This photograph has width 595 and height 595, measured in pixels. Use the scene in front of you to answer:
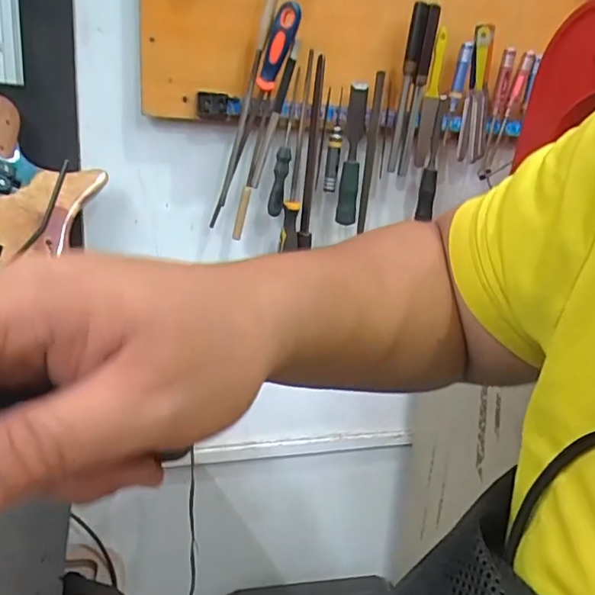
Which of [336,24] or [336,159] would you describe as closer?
[336,24]

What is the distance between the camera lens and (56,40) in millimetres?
743

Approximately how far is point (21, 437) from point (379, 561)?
0.987 meters

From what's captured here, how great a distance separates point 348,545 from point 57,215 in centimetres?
73.9

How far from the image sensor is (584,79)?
69.6cm

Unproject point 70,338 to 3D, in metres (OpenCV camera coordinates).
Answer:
(-0.066, 0.012, 0.163)

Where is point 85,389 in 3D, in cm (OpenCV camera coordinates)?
(-6.2, 2.7, 16.4)

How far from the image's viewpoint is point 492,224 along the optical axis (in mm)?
329

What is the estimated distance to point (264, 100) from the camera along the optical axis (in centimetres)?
71.0

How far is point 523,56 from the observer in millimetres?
757

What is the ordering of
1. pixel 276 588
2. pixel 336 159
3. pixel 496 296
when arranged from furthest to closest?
pixel 276 588
pixel 336 159
pixel 496 296

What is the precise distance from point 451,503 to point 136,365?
2.552ft

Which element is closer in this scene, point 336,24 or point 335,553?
point 336,24

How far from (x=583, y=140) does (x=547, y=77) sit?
1.641 ft

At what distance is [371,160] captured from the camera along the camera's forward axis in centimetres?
76.5

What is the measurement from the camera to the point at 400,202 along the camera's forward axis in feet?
2.852

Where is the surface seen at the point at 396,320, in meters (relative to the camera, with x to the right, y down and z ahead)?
(0.054, 0.012, 0.303)

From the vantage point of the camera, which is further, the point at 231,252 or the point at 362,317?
the point at 231,252

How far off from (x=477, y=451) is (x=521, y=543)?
1.781 ft

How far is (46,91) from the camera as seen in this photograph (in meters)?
0.721

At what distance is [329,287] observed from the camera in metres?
0.258

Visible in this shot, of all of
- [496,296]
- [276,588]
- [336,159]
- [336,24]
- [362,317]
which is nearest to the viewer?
[362,317]

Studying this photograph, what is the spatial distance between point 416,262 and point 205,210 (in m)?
0.508
